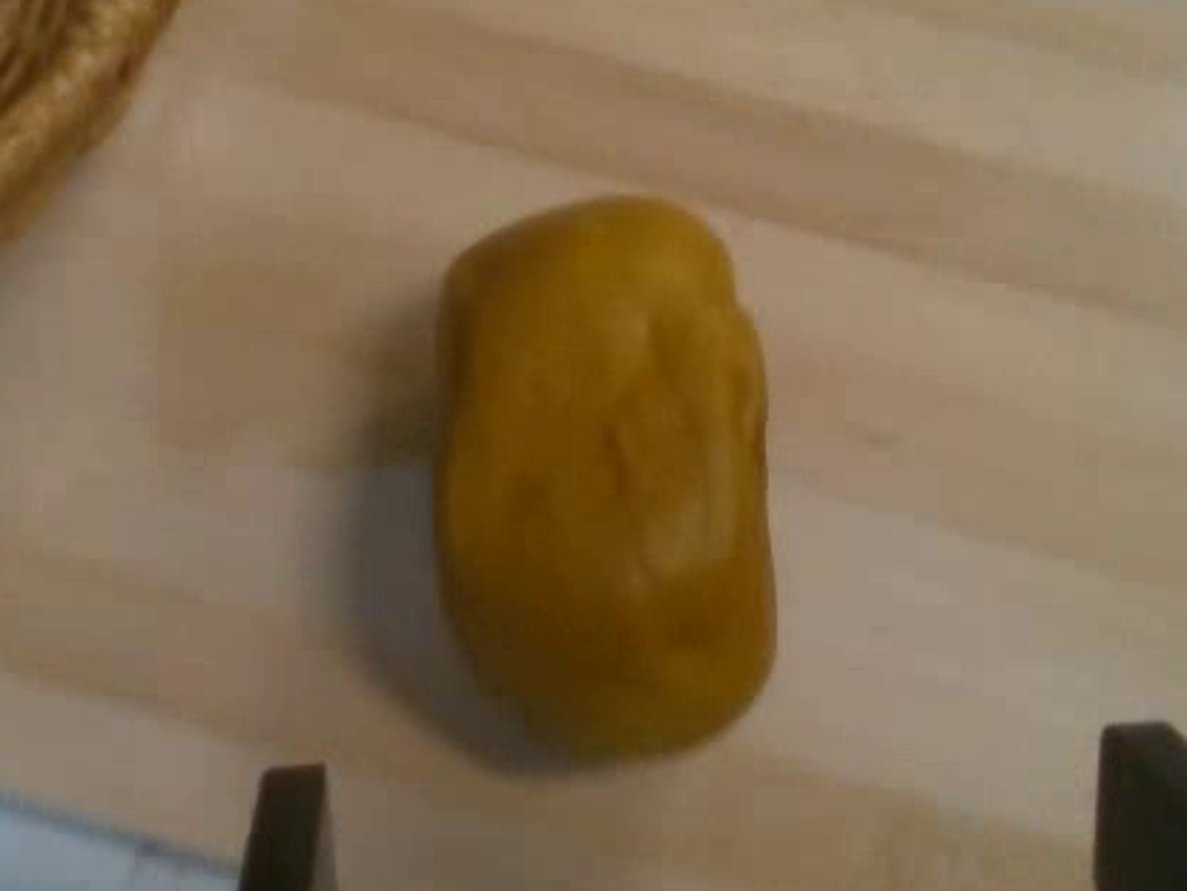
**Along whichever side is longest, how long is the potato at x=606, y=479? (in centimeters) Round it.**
9

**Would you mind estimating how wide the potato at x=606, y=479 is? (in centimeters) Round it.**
5

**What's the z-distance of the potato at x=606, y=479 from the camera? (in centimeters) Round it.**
25

